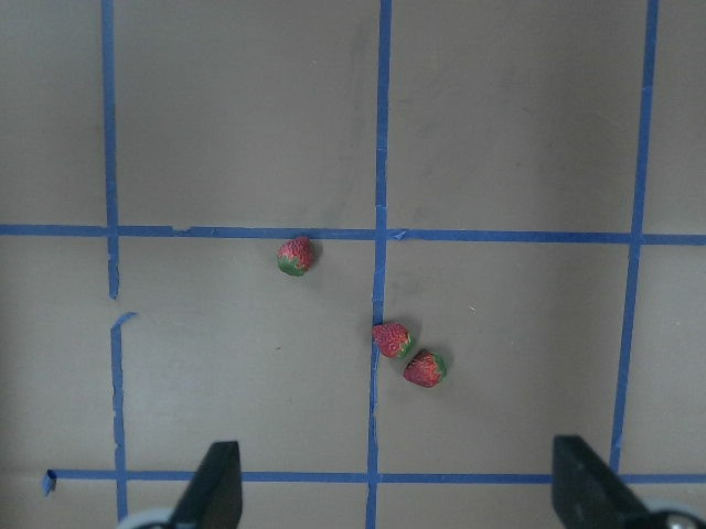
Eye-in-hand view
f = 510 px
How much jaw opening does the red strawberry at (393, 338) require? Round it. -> 1 in
